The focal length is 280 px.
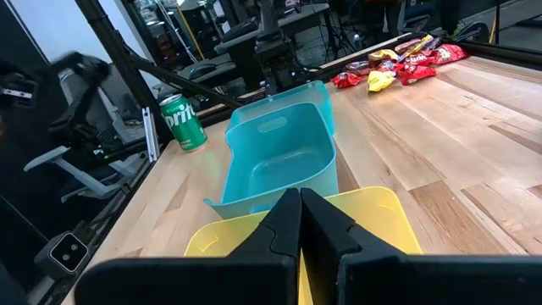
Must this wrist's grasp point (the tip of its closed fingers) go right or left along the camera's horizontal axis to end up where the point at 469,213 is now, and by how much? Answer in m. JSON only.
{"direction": "right", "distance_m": 0.170}

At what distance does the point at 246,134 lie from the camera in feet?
1.431

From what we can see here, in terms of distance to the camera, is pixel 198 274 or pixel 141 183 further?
pixel 141 183

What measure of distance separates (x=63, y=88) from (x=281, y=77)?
57.17 inches

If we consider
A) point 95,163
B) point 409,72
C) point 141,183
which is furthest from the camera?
point 95,163

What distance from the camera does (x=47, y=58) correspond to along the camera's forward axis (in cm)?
209.2

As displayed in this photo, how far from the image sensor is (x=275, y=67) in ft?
2.267

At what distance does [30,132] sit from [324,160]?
2.368m

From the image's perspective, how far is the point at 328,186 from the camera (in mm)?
263

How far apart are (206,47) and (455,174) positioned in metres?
3.513

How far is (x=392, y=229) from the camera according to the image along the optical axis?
0.740 feet

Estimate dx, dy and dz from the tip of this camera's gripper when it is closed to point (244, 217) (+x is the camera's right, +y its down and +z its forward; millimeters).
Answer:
(-40, 42, 145)

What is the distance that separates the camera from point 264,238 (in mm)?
65

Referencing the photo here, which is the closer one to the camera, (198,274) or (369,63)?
(198,274)

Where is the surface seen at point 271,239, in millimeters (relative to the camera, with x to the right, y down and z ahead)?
(-1, 21, 65)

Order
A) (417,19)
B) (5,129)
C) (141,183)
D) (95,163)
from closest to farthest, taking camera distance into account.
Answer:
(141,183), (95,163), (5,129), (417,19)

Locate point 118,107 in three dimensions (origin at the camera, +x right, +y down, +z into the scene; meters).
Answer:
(-1.842, -0.524, 3.176)

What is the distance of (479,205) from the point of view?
10.10 inches

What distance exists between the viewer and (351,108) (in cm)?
53.4

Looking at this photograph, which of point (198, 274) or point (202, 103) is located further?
point (202, 103)

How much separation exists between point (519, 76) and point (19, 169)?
2570 millimetres

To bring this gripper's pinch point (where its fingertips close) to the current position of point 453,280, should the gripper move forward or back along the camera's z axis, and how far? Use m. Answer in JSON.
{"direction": "back", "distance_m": 0.075}

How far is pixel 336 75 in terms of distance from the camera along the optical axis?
0.712 meters

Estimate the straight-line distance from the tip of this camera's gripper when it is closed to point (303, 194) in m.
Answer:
0.013

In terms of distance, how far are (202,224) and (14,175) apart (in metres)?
2.193

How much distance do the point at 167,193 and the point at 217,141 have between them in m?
0.175

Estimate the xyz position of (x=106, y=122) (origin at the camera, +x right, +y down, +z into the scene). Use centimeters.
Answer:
(-115.3, -20.2, 184.8)
